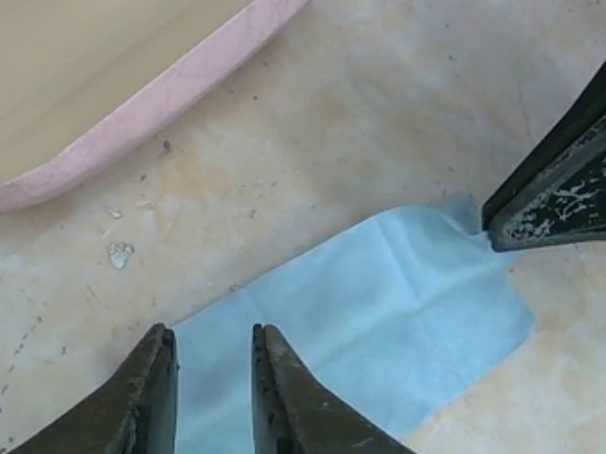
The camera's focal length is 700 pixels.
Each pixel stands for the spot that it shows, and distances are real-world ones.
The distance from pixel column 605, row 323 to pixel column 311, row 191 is 11.7 centimetres.
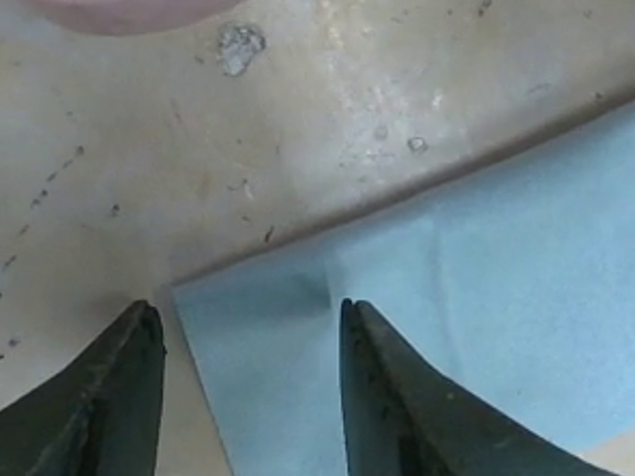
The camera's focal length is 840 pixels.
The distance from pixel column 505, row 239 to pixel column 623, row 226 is 2.8 centimetres.
